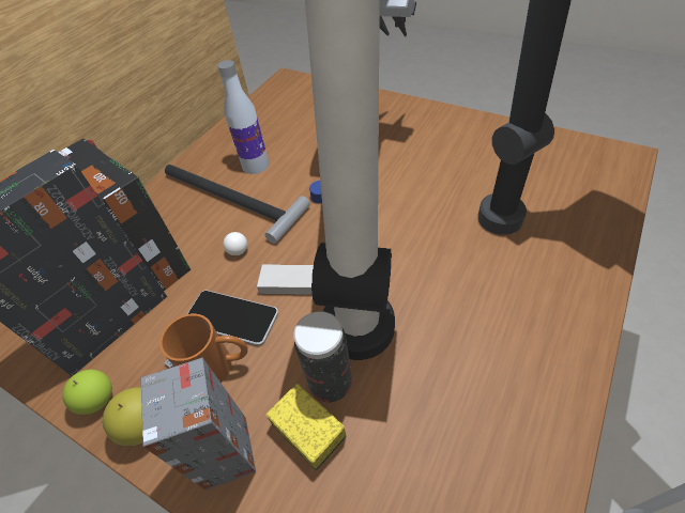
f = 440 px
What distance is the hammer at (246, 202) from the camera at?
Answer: ~87.2 centimetres
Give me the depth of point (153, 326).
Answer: ~73.3 centimetres
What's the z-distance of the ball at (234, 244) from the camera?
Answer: ~78.5 centimetres
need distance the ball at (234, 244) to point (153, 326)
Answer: ~19.1 centimetres
